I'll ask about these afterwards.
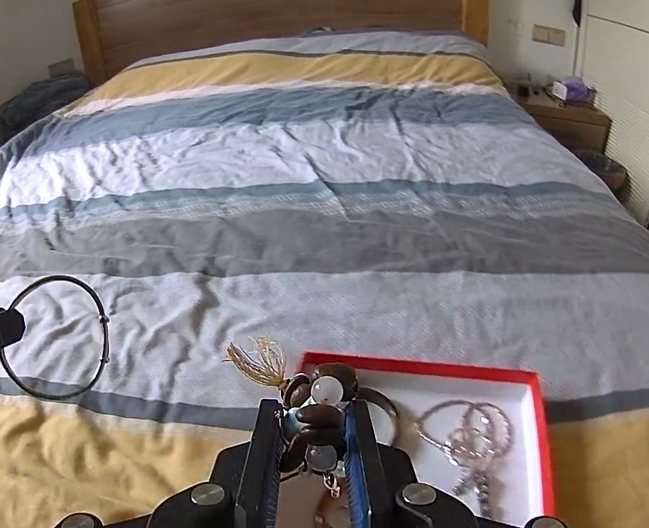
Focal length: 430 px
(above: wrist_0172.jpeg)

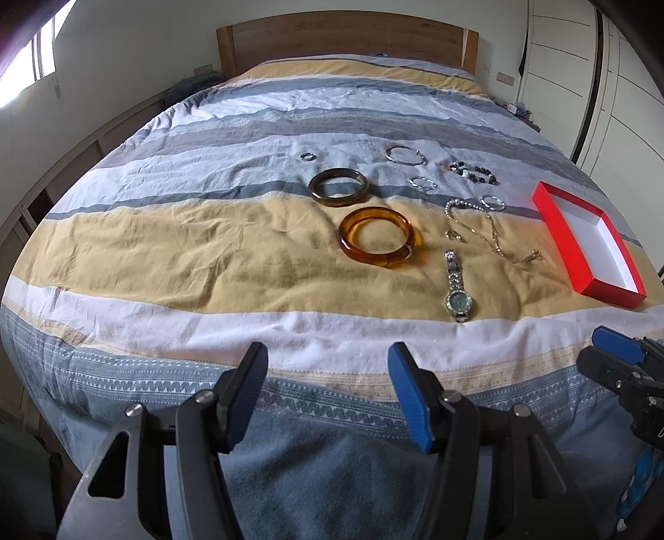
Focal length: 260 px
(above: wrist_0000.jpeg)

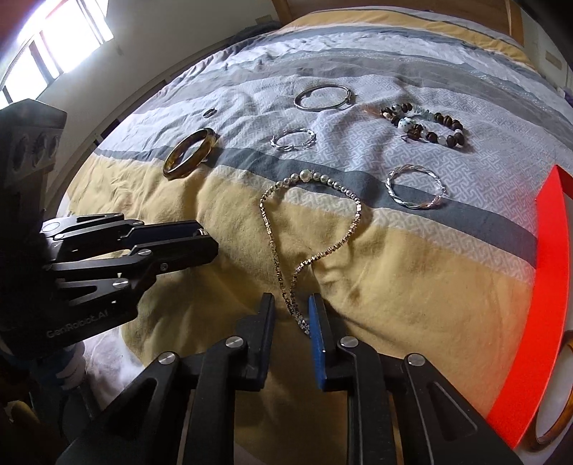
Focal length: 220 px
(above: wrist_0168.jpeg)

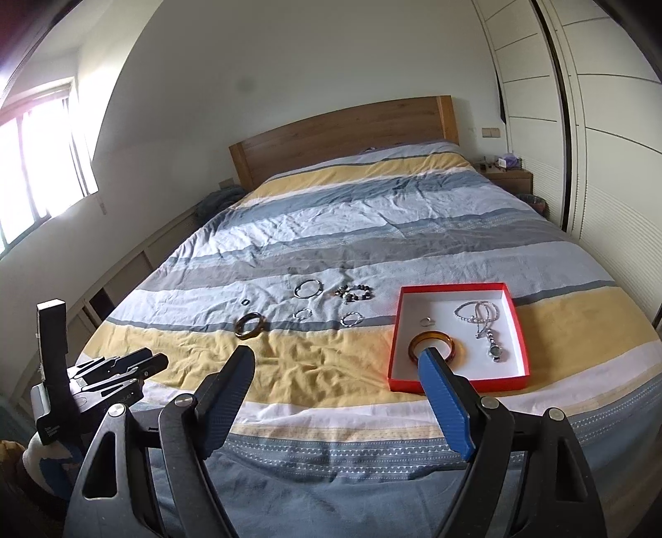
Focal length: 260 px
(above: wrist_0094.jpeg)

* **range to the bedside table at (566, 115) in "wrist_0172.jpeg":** 1451 mm
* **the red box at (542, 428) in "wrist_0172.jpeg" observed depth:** 286 mm
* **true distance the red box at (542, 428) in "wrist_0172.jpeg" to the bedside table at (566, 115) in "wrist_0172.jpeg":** 1596 mm
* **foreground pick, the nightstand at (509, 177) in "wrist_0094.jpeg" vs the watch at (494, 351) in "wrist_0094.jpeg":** The watch
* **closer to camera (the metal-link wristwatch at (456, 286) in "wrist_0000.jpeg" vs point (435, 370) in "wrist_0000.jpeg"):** Point (435, 370) in "wrist_0000.jpeg"
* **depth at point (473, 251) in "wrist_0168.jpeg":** 90 mm
